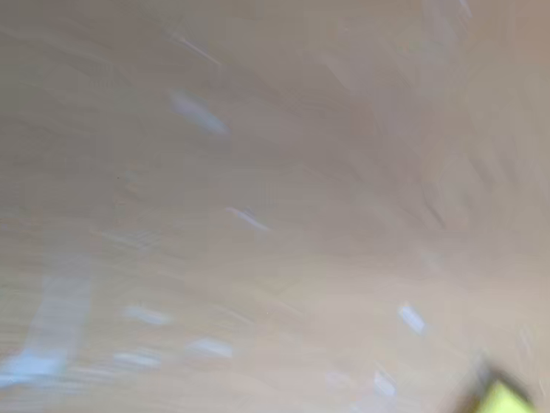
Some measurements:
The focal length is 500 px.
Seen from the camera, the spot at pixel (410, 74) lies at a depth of 20.2 cm.
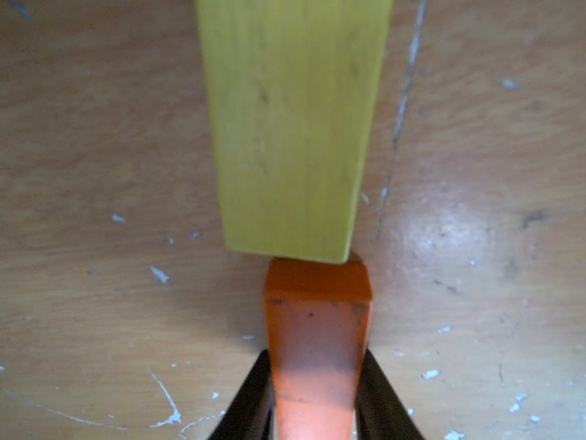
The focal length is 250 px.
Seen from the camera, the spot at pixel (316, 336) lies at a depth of 6.8 cm.
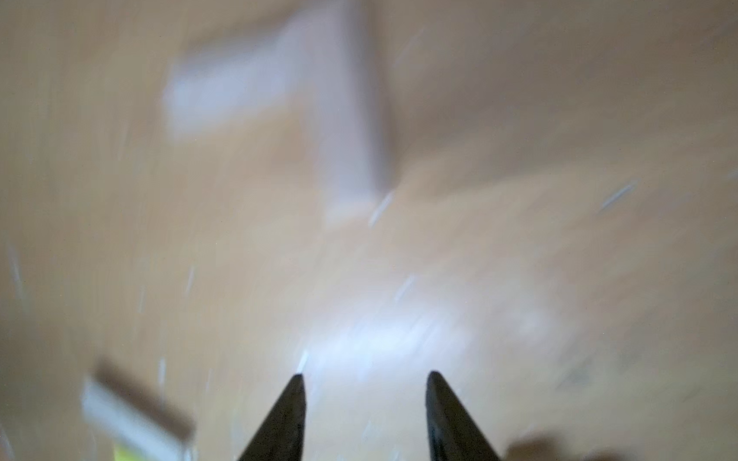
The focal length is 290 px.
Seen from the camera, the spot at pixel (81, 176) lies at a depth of 18.1 cm.
